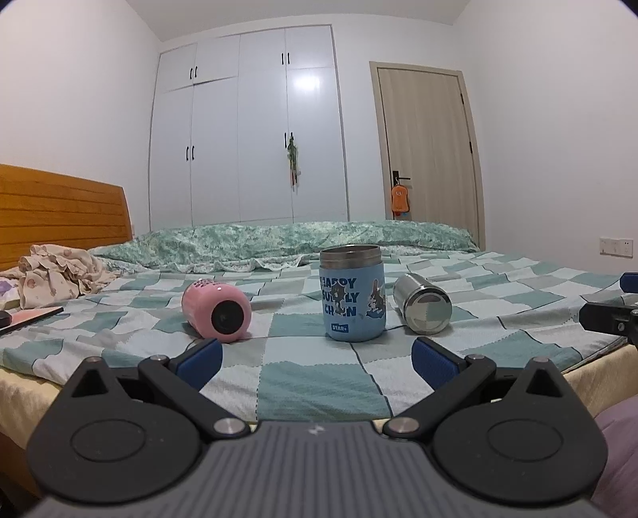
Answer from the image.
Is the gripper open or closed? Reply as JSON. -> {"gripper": "open"}
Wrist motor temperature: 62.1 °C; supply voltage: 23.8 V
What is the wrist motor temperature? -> 62.1 °C
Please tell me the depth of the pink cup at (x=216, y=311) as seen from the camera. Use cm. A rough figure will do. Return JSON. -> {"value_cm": 37}
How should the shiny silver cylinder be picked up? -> Grip it gently around its smooth sides, as it is lying down and could roll on the soft bed.
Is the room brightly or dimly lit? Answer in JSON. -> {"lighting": "bright"}
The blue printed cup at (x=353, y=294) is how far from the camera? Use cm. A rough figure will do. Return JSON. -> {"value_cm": 35}
